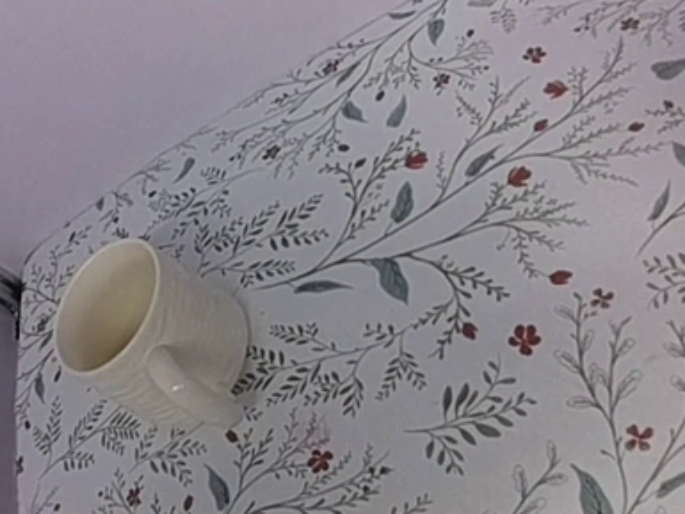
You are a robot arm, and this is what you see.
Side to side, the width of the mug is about 87 millimeters.
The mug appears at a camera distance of 316 millimeters.
